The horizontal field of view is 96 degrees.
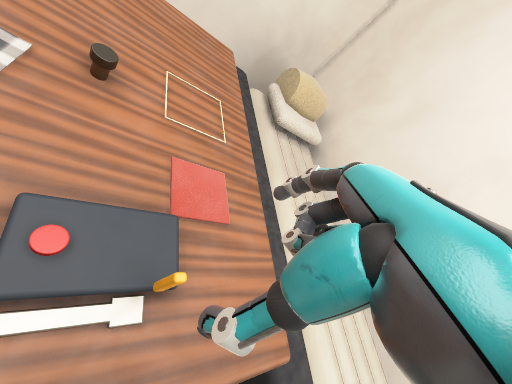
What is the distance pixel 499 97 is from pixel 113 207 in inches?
64.52

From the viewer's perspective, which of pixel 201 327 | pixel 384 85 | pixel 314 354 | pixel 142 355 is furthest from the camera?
pixel 384 85

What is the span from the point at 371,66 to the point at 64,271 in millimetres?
1994

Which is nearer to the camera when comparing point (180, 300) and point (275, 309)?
point (275, 309)

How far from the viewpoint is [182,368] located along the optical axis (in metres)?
0.241

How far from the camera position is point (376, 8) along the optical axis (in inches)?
64.61

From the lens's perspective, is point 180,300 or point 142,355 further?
point 180,300

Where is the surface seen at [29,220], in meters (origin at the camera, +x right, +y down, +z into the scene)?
(-0.194, 0.024, 0.196)

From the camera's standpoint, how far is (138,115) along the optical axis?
1.154ft

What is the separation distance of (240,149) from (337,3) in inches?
67.94

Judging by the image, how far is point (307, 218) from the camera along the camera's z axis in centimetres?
10.7

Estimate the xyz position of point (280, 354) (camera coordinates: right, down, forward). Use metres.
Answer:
(0.035, 0.233, 0.329)

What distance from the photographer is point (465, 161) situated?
3.741ft

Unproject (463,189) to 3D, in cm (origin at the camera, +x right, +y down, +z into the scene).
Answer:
(101.8, -1.2, 112.3)

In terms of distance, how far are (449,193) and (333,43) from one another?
1.403 m

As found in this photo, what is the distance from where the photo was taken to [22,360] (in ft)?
0.573

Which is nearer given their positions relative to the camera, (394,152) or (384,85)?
(394,152)

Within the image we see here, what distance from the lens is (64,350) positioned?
0.628 feet

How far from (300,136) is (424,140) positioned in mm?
715

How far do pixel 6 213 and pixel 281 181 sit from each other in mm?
1140

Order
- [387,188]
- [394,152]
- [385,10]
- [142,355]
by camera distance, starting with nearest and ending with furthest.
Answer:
[387,188]
[142,355]
[394,152]
[385,10]

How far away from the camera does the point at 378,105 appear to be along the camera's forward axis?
5.036 feet

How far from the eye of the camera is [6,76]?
255 millimetres
